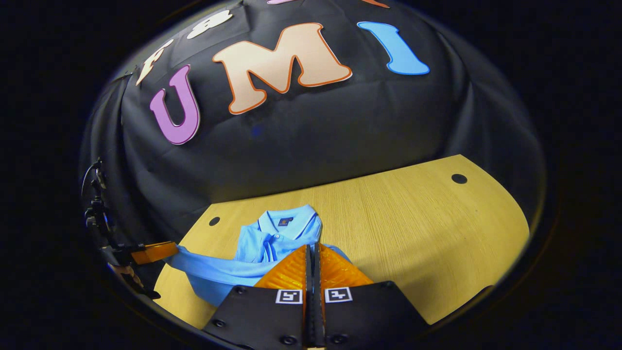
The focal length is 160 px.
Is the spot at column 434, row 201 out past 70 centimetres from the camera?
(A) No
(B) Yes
A
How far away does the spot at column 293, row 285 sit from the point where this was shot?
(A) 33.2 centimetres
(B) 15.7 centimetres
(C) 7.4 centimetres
C
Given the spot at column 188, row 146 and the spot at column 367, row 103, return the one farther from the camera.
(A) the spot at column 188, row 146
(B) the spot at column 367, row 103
A
